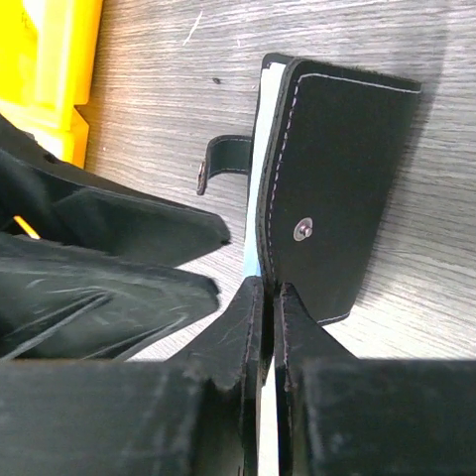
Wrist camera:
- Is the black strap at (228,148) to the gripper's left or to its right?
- Left
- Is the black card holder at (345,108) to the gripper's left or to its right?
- Right
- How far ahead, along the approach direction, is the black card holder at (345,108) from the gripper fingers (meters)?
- Around 0.035 m
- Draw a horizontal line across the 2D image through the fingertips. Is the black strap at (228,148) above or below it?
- Above
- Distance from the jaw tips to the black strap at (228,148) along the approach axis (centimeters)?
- Around 9.8 cm
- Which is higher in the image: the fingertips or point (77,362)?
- The fingertips
